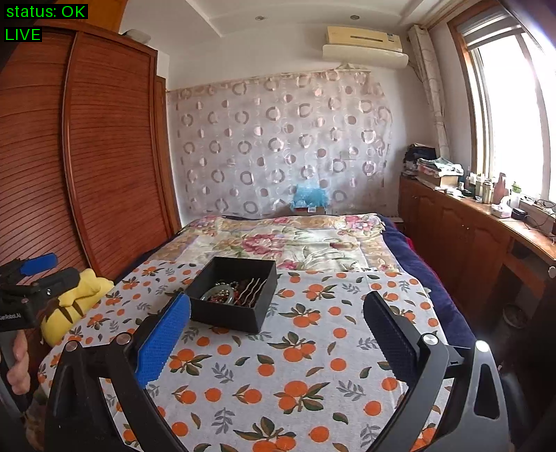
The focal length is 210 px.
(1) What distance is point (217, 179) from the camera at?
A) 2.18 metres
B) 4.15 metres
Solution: A
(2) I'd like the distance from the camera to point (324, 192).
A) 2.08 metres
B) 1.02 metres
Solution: A
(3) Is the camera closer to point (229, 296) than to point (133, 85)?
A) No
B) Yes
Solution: B
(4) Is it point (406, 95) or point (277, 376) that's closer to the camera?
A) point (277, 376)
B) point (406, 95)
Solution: A
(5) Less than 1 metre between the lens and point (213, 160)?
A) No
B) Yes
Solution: A
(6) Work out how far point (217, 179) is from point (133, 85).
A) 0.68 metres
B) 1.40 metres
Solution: B
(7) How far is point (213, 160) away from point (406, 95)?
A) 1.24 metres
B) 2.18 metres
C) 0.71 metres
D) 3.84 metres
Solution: B
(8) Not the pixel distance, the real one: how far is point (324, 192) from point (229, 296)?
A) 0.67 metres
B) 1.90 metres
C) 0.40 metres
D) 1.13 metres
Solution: B
